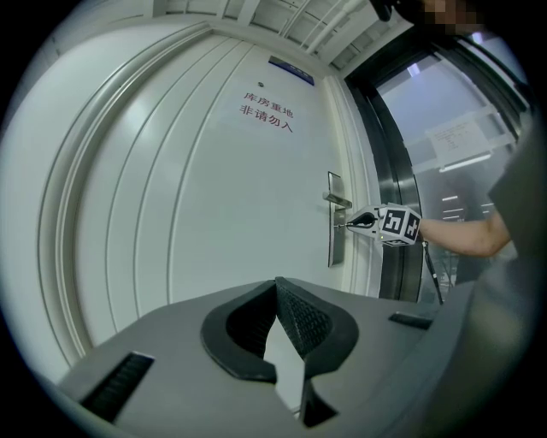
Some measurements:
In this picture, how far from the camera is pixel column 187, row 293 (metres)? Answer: Somewhere near 0.213 metres.
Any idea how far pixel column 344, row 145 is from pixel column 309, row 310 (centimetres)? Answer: Around 63.3 centimetres, point to point.
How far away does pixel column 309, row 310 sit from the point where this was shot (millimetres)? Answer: 66 millimetres.
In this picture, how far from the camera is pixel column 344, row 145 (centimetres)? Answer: The camera is 49.0 centimetres from pixel column 344, row 145.
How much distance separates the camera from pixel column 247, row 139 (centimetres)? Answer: That's 31.6 centimetres.
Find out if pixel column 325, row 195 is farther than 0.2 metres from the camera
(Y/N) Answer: Y
